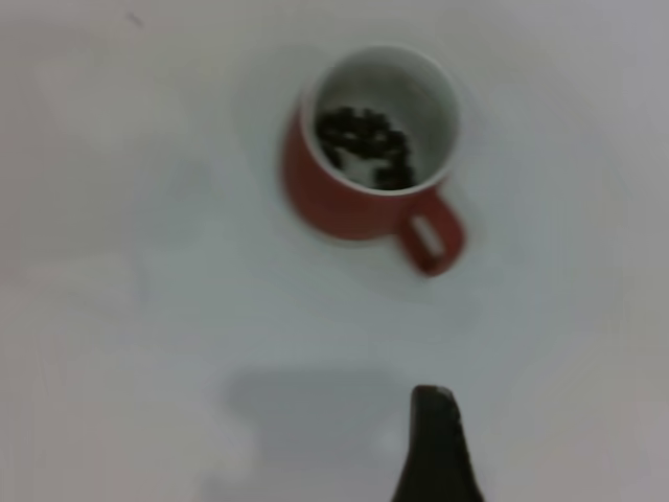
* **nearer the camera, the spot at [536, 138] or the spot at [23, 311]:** the spot at [23, 311]
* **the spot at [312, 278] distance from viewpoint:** 37.4 cm
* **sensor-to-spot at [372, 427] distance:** 36.5 cm
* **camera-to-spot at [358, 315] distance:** 37.5 cm
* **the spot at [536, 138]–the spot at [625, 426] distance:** 18.8 cm
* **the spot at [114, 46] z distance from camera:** 38.0 cm
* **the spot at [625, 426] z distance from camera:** 39.3 cm
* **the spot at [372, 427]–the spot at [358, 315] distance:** 6.4 cm
